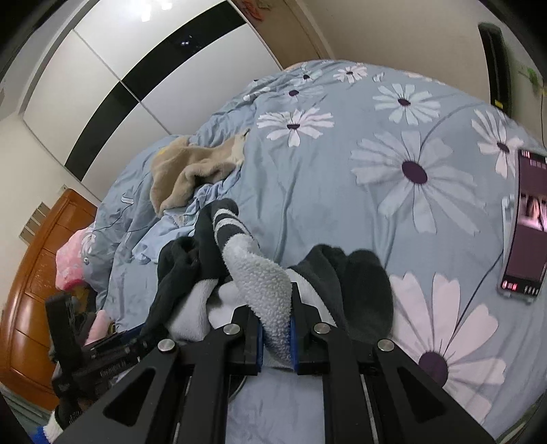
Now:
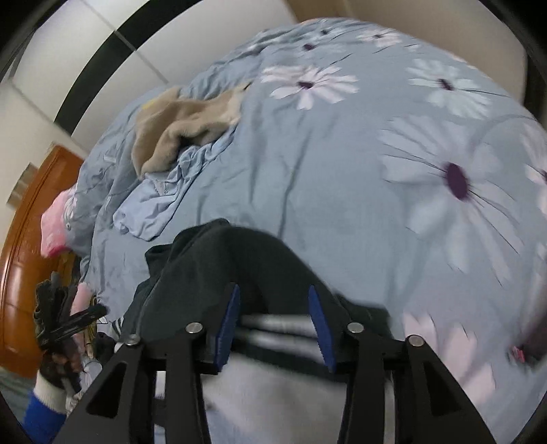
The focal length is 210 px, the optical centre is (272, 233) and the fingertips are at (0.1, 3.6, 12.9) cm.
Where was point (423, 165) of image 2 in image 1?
[384, 167]
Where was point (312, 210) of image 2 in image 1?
[306, 217]
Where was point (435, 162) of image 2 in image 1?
[394, 163]
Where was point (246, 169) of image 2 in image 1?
[253, 196]
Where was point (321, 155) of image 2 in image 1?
[309, 177]
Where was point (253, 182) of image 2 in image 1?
[259, 205]
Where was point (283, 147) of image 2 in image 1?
[280, 176]
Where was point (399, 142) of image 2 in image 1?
[366, 156]
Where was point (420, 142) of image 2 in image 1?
[381, 152]
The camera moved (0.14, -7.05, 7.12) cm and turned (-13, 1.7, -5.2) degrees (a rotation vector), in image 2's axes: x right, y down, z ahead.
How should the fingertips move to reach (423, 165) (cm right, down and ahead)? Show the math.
Match in image 1: (384, 167)
Lens distortion: too large to triangulate
Estimated depth ≈ 20.1 cm
Right of the camera ≈ 18.8 cm
Down from the camera ≈ -8.5 cm
From the fingertips = (right, down, depth) − fingertips = (18.8, -8.5, 20.1) − (0.1, 3.6, 12.9) = (18.7, -12.1, 7.2) cm
If I closed now, would that point be between the fingertips? no
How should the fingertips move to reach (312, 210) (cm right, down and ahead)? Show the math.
Match in image 1: (306, 217)
Lens distortion: small
With the camera's turn undone = (306, 217) rotated by (13, -1.7, 5.2) degrees = (305, 171)
Disparity in y = 171 − 210 = -39 px
Pixels from centre = 171 − 233 = -62 px
Depth = (focal length × move down − pixels from centre × move ahead) / disparity = (210 × (-7.05) − (-62) × 7.12) / (-39) = (-1480.5 − (-441.44)) / (-39) = -1039.06 / (-39) = 26.6 cm
Right of the camera ≈ 5.3 cm
Down from the camera ≈ -2.9 cm
From the fingertips = (right, down, depth) − fingertips = (5.3, -2.9, 26.6) − (0.1, 3.6, 12.9) = (5.2, -6.5, 13.7) cm
If I closed now, would that point be between the fingertips? no
